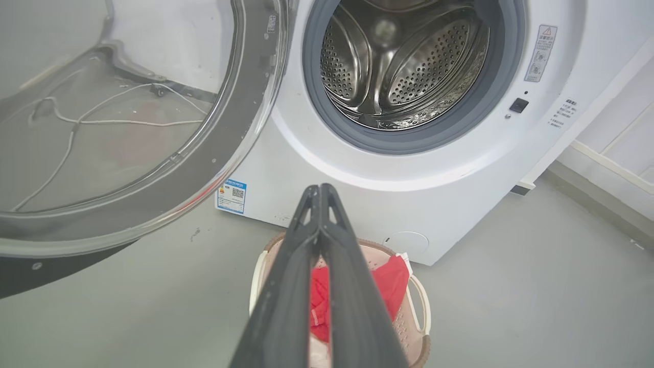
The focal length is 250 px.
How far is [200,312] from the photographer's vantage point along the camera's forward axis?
19.16 inches

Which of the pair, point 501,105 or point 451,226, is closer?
point 501,105

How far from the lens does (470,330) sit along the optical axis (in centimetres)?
60.7

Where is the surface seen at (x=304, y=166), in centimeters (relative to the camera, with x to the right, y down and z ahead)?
(-4.2, -2.2, 52.4)

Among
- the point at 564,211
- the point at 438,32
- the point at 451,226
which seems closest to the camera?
the point at 451,226

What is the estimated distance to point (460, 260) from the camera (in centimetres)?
77.9

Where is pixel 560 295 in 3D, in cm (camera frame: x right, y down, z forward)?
(76.4, 38.5, 76.5)

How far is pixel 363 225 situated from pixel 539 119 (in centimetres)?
40.4

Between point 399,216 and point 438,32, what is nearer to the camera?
point 399,216

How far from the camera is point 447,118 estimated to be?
1.548 feet

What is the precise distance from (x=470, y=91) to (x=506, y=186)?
21.2 centimetres

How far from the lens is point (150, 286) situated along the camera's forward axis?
49.8 cm

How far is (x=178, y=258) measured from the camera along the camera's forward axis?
0.556 metres

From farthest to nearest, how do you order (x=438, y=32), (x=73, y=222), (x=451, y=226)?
(x=438, y=32)
(x=451, y=226)
(x=73, y=222)

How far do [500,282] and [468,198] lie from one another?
1.417ft

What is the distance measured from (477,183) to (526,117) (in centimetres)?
14.5

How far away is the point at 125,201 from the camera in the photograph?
249mm

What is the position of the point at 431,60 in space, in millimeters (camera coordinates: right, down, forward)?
(320, -351, 741)

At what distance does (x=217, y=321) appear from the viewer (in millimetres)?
482

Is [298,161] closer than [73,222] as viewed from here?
No

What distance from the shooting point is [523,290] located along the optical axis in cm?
74.9

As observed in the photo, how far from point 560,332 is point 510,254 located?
10.13 inches

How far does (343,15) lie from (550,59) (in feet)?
1.666
